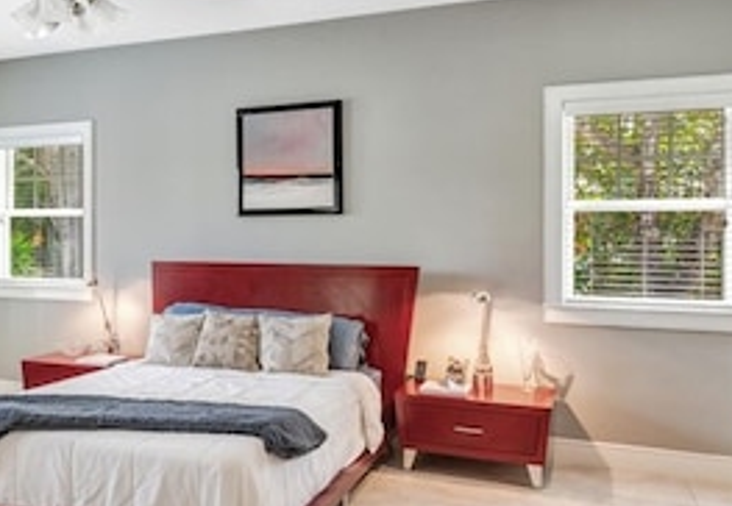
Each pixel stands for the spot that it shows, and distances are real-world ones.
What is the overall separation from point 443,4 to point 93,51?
2.59 m

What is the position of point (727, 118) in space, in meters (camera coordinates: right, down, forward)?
(1.88, -0.73, 4.10)

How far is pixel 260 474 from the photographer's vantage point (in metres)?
2.59

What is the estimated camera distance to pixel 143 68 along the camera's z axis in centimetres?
501

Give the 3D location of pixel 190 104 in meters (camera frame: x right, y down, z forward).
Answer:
(-1.27, -1.06, 4.91)

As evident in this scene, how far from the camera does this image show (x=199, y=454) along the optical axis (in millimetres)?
2587

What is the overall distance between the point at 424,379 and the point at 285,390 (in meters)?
1.10

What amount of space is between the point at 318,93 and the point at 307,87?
89 mm

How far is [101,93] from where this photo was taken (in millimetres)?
5104

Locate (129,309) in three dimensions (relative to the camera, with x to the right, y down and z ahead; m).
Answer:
(-1.76, 0.41, 5.08)

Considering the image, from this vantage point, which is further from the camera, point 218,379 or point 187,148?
point 187,148

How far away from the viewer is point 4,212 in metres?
5.46

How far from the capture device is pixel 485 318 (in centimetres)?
436

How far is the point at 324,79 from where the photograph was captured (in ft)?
15.2

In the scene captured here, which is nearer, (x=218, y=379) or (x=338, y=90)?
(x=218, y=379)

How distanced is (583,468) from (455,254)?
54.4 inches

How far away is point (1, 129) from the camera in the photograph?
5355mm

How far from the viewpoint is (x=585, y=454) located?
427 centimetres

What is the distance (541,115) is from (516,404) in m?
1.65

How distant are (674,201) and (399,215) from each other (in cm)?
152
